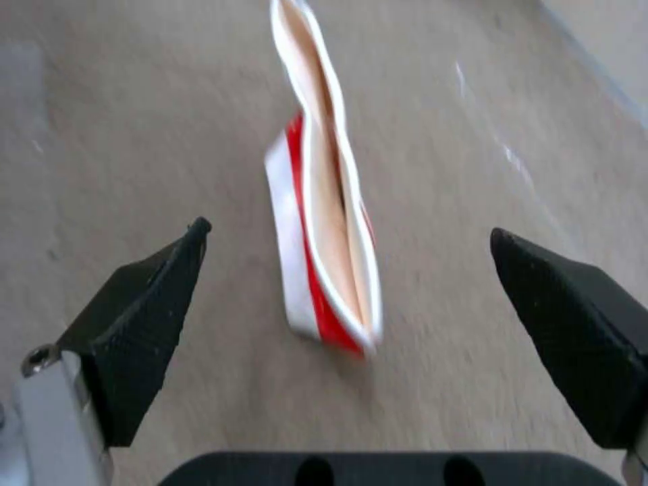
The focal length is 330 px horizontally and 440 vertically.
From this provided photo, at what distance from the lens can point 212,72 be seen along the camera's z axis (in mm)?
286

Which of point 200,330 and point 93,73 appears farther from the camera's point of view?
point 93,73

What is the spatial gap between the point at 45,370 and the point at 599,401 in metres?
0.118

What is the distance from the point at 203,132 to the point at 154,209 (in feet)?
0.208

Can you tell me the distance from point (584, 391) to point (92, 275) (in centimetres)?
22.7

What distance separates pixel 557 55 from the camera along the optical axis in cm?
47.1

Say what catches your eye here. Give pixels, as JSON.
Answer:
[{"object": "flattened cup", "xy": [325, 223]}]

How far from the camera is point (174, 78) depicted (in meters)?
0.264

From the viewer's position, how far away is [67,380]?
0.203 feet

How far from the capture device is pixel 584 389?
0.081m

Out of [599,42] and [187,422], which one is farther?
[599,42]

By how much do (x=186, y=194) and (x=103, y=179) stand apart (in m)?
0.051

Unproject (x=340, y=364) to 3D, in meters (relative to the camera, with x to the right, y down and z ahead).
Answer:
(0.010, 0.057, 0.211)

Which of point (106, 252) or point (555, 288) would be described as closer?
point (555, 288)

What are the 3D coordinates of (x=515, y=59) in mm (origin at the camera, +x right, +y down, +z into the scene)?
(271, -201, 466)

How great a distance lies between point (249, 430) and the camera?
181 millimetres

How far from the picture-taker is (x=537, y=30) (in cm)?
46.8

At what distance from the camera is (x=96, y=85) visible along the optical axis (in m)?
0.240
